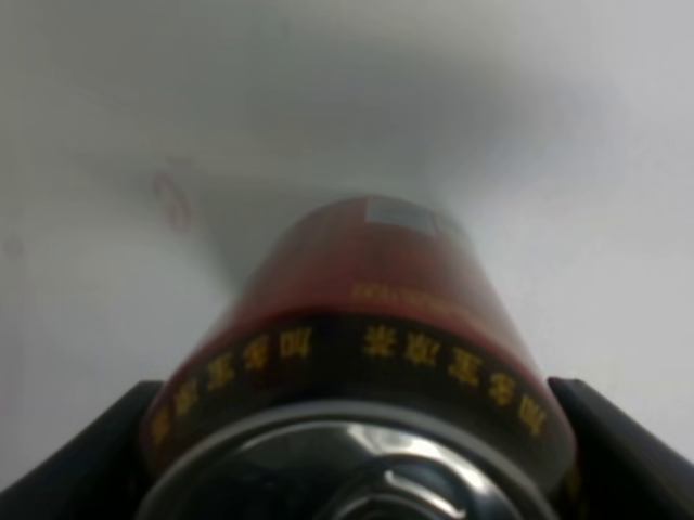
Work out which of pixel 574,263 and the can near 369,324 is closer to the camera. The can near 369,324.
how far is pixel 305,61 from the can near 369,324 in real life That's roughly 0.087 m.
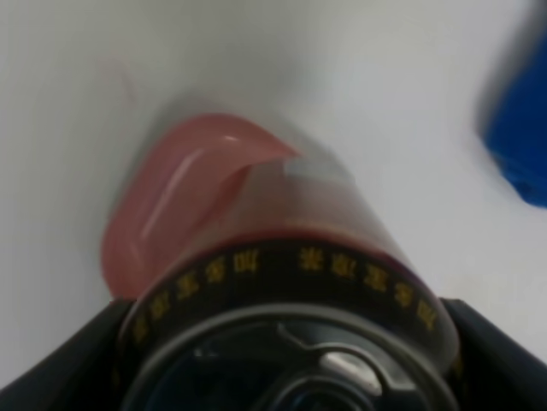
how far is pixel 464,52 from pixel 85,55 in real life That's roughly 0.196 m.
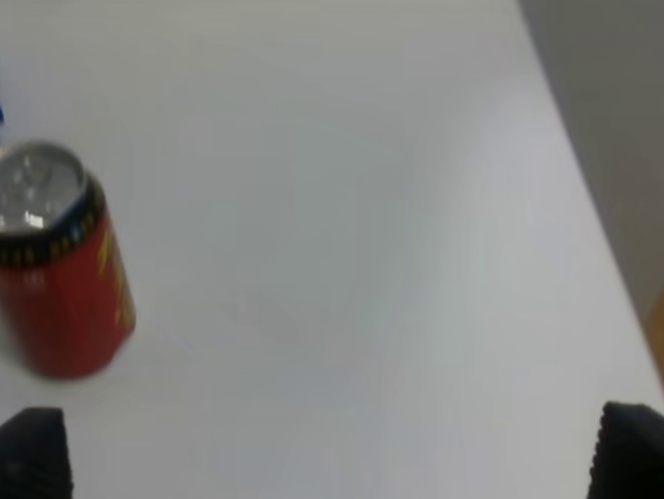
how far is the can near 47,263 from pixel 404,355 in real life That's roughly 0.186 m.
